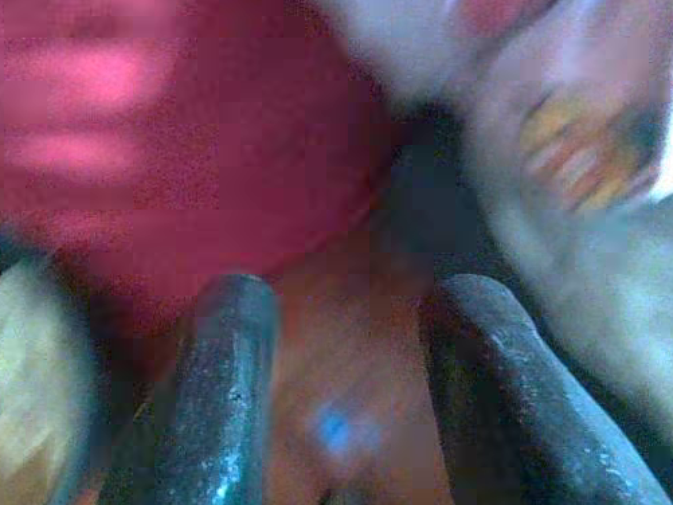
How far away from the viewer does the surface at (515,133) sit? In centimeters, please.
33.5 centimeters.
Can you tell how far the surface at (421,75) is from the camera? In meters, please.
0.349 meters.
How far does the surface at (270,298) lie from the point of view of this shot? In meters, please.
0.098 meters.
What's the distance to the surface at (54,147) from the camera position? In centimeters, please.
31.8 centimeters.
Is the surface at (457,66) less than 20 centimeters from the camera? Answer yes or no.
No.
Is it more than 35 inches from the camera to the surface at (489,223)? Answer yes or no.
No.
